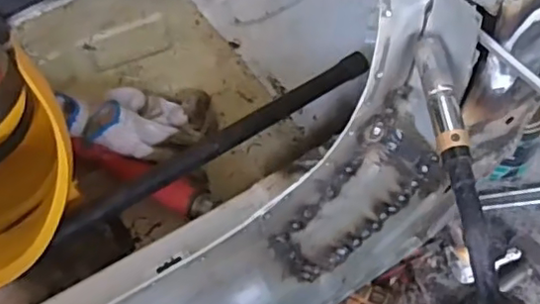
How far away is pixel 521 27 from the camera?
0.41m

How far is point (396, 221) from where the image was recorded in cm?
56.2

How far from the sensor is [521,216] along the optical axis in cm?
105.9

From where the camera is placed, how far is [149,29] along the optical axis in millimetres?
908

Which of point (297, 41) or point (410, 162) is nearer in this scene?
point (410, 162)

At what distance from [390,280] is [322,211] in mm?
498

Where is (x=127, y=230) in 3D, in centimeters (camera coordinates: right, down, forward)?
(-16.8, 9.5, 74.3)

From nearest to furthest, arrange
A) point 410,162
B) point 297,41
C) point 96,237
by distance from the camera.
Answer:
point 410,162 → point 96,237 → point 297,41

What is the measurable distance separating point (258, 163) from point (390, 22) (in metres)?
0.34

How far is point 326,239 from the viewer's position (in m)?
0.57

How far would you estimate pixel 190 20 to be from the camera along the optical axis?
2.974ft

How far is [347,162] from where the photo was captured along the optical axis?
558 mm

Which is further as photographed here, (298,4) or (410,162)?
(298,4)

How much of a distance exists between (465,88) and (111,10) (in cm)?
62.9

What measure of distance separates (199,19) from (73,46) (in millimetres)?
178

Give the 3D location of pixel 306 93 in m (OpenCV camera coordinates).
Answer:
(0.045, -0.070, 0.725)

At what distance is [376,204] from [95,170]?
0.39 metres

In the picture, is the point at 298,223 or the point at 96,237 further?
the point at 96,237

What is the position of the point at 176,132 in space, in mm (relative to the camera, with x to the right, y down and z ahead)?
(-109, -22, 748)

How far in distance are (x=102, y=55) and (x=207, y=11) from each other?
6.30 inches

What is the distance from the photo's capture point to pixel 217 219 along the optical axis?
1.989ft

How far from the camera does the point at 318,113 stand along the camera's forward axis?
0.78 m

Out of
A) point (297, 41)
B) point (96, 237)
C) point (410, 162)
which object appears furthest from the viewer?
point (297, 41)
